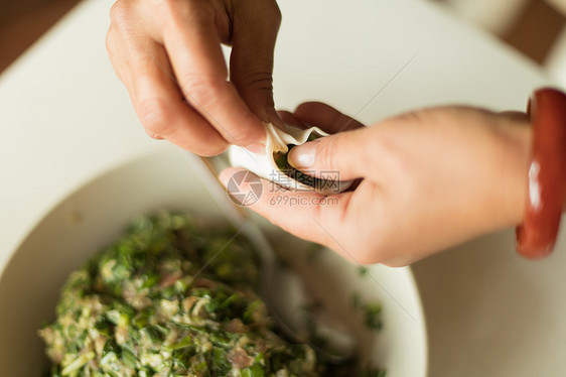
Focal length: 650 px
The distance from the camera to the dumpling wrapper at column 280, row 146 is 32.8 centimeters.
